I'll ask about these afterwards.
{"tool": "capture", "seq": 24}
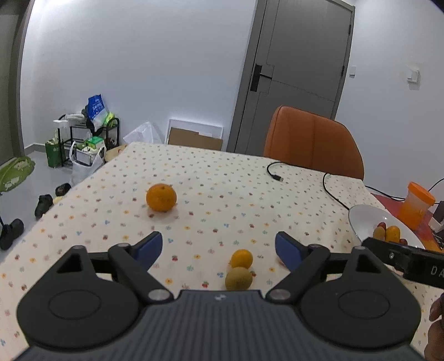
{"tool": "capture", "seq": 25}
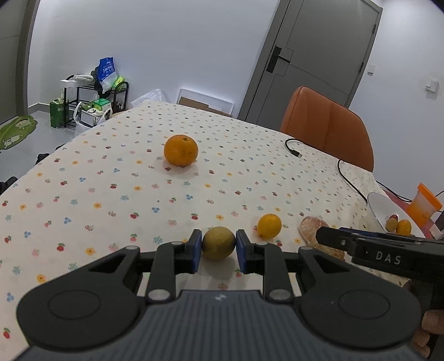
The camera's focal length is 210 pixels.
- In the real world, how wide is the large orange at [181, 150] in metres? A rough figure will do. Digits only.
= 0.04
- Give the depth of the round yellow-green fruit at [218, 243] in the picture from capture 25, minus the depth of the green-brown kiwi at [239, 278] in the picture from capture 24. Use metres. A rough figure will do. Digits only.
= -0.05
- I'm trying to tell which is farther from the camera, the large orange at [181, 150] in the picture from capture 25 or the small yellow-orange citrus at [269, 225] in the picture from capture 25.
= large orange
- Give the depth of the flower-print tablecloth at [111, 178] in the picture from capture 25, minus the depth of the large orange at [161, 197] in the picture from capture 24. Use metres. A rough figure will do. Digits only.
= -0.07
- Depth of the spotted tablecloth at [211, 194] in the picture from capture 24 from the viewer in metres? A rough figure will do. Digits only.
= 0.35
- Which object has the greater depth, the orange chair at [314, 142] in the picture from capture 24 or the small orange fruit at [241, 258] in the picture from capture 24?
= orange chair
